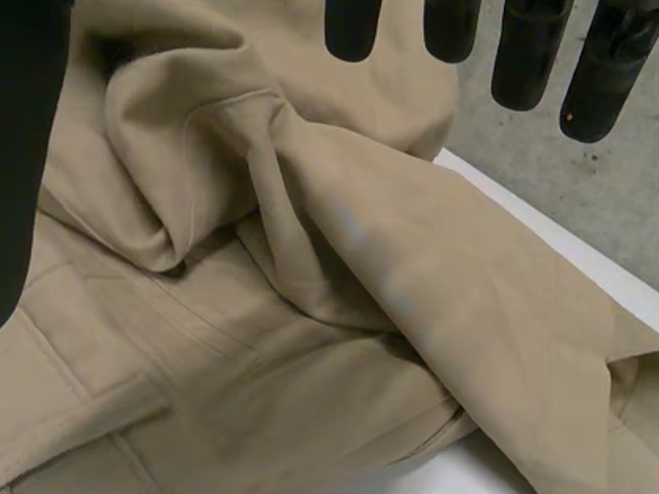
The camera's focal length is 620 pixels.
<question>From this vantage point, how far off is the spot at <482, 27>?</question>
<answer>26.5 inches.</answer>
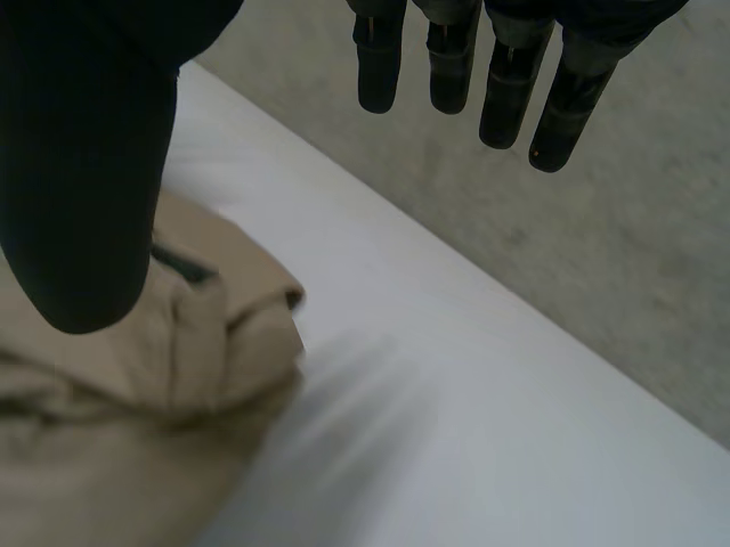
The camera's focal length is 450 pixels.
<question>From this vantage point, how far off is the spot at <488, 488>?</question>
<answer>14.5 inches.</answer>
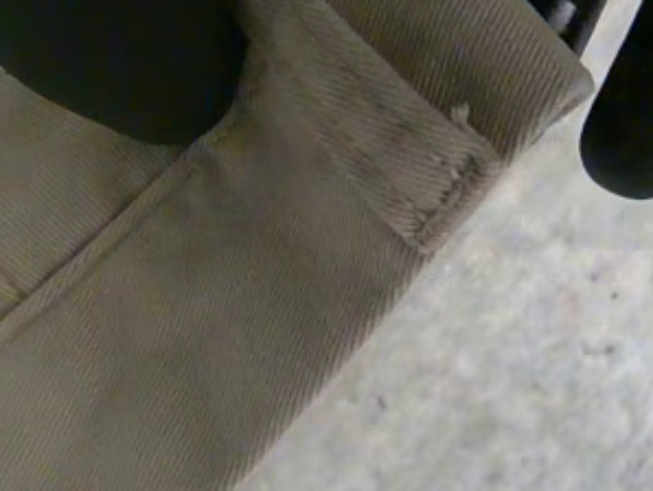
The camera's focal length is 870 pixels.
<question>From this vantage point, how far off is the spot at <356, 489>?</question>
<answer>27.2 inches.</answer>
